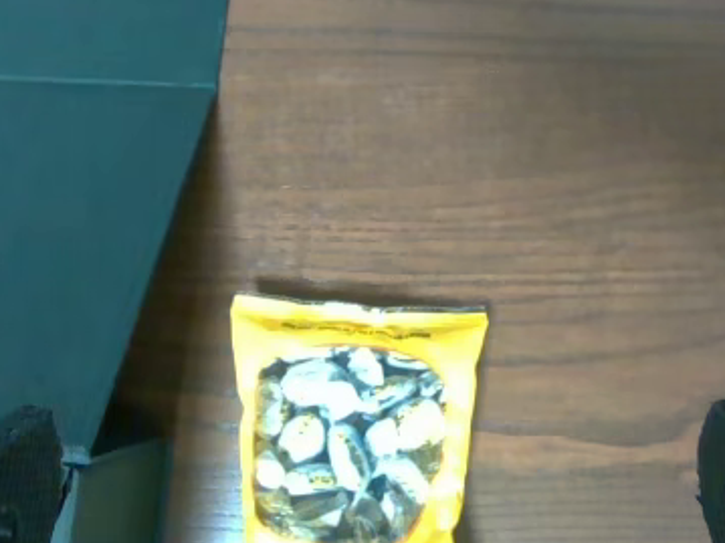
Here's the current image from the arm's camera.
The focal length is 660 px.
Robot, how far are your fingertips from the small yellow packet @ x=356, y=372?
about 18 cm

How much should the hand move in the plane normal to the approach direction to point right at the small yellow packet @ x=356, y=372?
left: 1 cm; down: 10 cm

